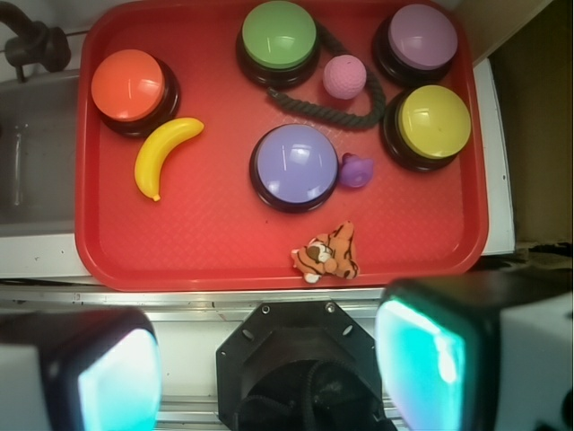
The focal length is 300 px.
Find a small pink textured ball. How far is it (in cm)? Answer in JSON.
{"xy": [343, 74], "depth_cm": 26.5}
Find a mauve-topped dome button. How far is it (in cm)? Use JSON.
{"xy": [421, 39], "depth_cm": 27.2}
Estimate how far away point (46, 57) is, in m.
0.297
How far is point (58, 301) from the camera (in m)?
0.292
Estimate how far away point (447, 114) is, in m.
0.270
